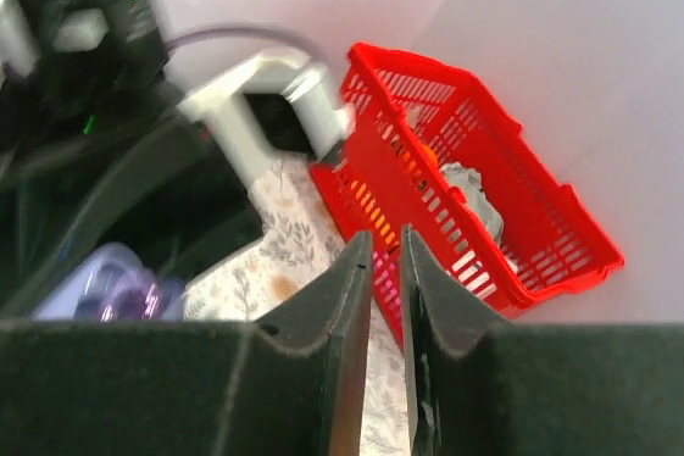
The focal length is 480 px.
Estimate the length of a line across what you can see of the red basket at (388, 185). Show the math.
Physical span ≈ 35.9 cm
Edges: (343, 234), (522, 140)
Span in the image = √((522 − 343)² + (234 − 140)²) = 202 px
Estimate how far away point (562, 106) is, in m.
0.803
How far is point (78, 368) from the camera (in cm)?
3.2
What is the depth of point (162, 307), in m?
0.194
